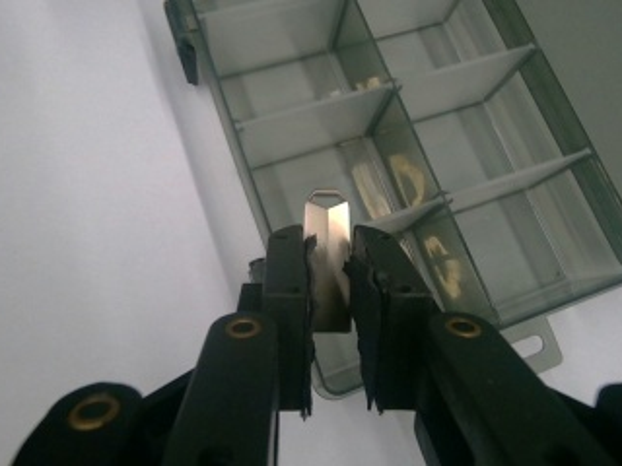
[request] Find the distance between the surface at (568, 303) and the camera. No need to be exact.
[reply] about 15 cm
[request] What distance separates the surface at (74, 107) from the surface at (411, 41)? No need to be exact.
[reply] about 17 cm
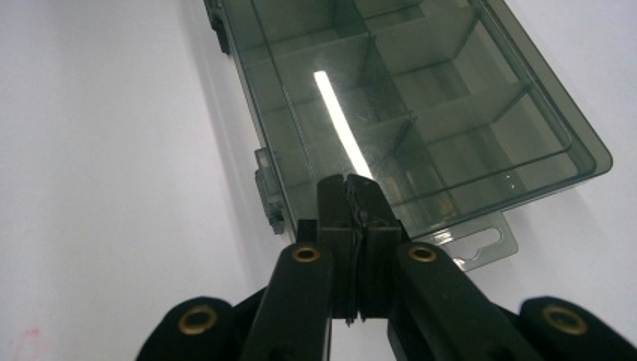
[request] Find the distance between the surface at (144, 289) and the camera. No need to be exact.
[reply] about 16 cm
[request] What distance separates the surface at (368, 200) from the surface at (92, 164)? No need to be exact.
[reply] about 16 cm
